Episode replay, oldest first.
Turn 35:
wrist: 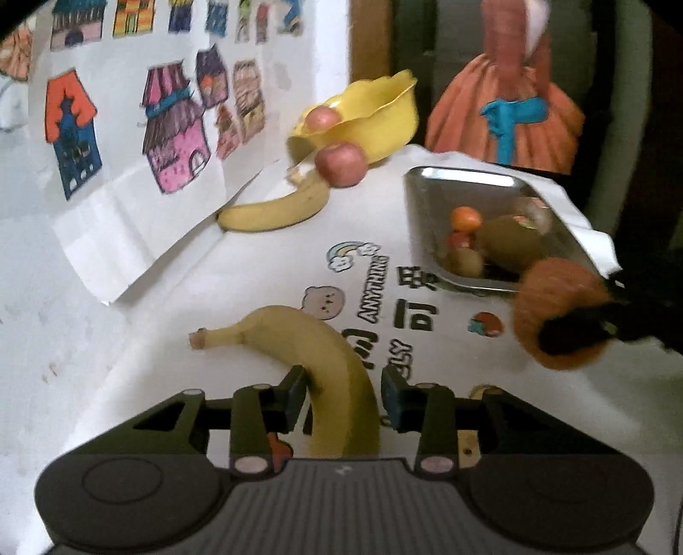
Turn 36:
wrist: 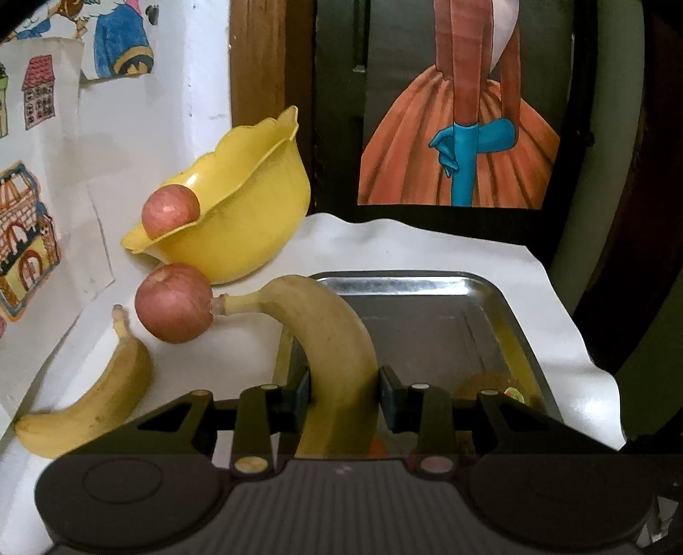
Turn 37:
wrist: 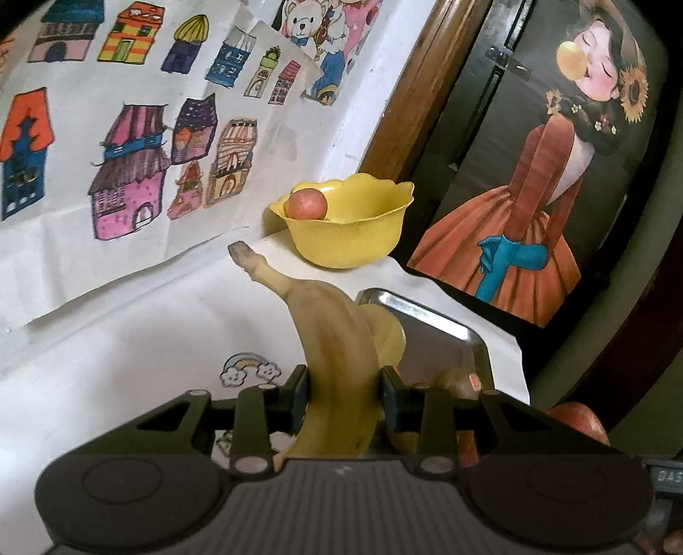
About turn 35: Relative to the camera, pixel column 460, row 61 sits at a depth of sixty-three centimetres.
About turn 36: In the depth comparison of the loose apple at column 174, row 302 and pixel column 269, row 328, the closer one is the loose apple at column 174, row 302.
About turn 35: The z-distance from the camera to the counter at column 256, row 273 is twenty-six centimetres.
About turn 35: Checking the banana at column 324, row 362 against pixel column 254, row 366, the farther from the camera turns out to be pixel column 254, row 366.
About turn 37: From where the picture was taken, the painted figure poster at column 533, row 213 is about seventy-seven centimetres away.
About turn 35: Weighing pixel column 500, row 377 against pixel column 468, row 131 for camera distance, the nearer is pixel column 500, row 377.
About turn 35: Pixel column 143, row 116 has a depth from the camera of seventeen centimetres.
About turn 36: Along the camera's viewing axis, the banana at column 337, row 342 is fifteen centimetres out.
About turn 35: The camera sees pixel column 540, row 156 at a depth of eighty-two centimetres.
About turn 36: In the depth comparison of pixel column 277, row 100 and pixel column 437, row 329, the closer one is pixel column 437, row 329.
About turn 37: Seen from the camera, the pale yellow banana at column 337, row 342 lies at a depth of fourteen centimetres.
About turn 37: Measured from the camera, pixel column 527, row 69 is fifty-seven centimetres away.
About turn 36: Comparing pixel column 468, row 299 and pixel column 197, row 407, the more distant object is pixel column 468, row 299.
